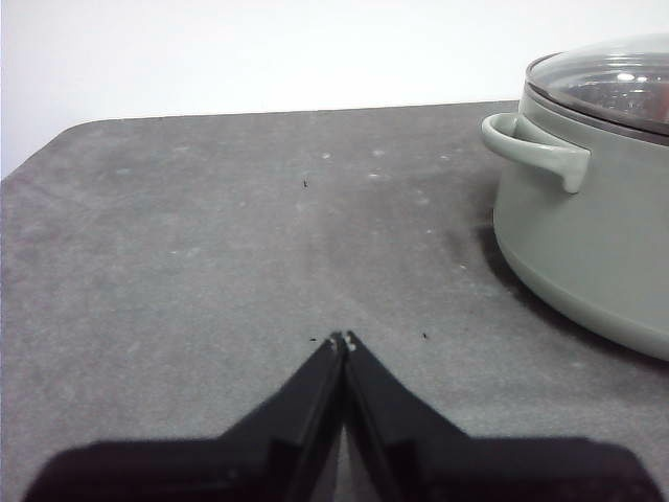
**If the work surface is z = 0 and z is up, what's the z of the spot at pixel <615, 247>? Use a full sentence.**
Measured up from the work surface, the spot at pixel <615, 247> is at 7.7 centimeters.

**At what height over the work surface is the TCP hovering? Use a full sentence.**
The tool tip's height over the work surface is 12.0 centimeters.

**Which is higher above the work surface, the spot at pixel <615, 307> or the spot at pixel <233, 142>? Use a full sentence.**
Of the spot at pixel <615, 307> and the spot at pixel <233, 142>, the spot at pixel <615, 307> is higher.

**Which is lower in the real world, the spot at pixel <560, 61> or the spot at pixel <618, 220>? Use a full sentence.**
Of the spot at pixel <560, 61> and the spot at pixel <618, 220>, the spot at pixel <618, 220> is lower.

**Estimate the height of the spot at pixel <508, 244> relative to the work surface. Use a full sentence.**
The spot at pixel <508, 244> is 3.7 centimeters above the work surface.

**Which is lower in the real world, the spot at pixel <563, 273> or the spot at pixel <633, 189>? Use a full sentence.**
The one that's lower is the spot at pixel <563, 273>.

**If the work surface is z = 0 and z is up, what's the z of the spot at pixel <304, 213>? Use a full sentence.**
The spot at pixel <304, 213> is 0.0 centimeters above the work surface.

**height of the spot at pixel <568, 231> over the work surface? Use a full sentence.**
Relative to the work surface, the height of the spot at pixel <568, 231> is 7.4 centimeters.

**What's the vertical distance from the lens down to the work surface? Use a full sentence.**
The lens's height over the work surface is 21.3 centimeters.

